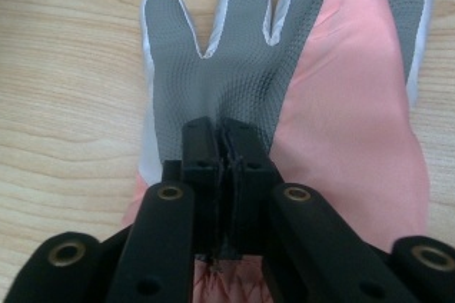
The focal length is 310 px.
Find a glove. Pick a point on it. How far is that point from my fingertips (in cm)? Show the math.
Where the fingertips would meet: at (208, 155), depth ≈ 11.2 cm
Glove: at (304, 75), depth ≈ 12.6 cm
Ahead = object depth − fingertip depth = 12.6 − 11.2 = 1.4 cm
Right of the fingertips ≈ 4.0 cm
Down from the fingertips ≈ -3.2 cm
Total distance = √(ahead² + right² + down²) = √(1.4² + 4.0² + (-3.2)²) = 5.3 cm
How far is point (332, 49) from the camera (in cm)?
12.3
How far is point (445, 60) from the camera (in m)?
0.13
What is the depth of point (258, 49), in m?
0.14
